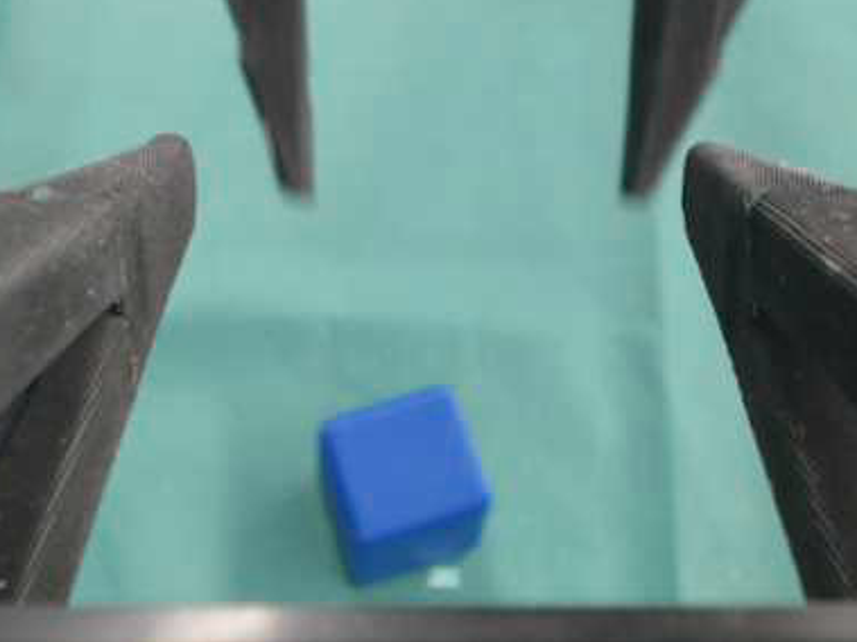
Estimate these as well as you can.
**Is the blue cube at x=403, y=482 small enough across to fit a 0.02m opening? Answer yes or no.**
No

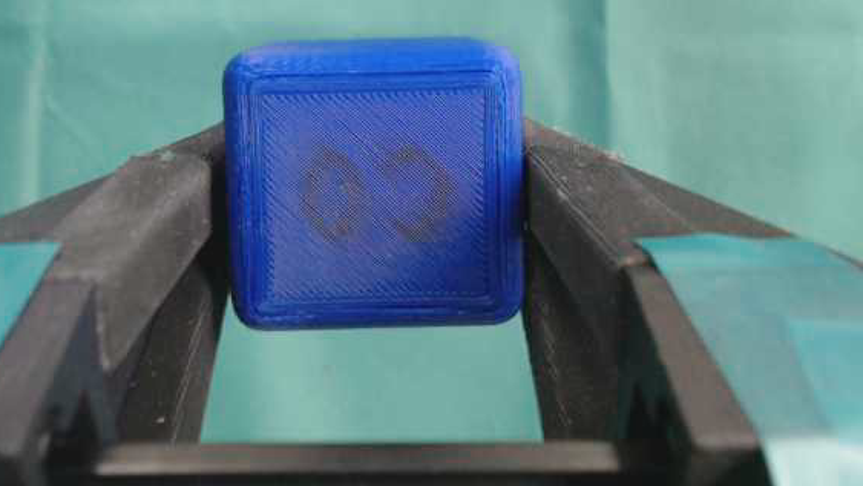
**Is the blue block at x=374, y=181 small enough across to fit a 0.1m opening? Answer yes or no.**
Yes

